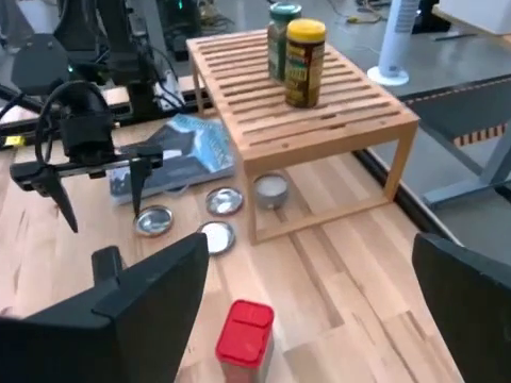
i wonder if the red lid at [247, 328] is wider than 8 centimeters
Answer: no
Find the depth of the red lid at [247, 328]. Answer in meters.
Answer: I'd estimate 0.348 meters.
